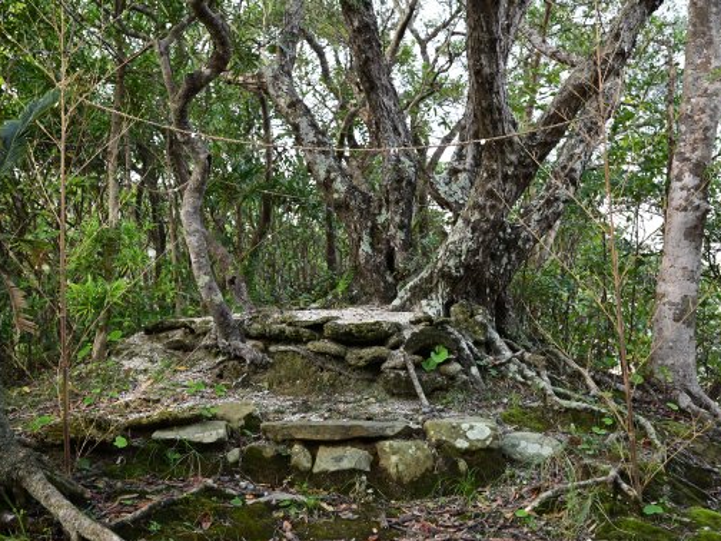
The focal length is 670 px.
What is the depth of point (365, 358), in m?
4.867
